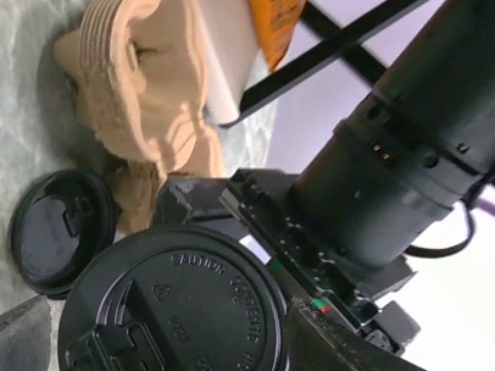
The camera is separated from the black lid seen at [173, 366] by one hundred seventy-six millimetres.
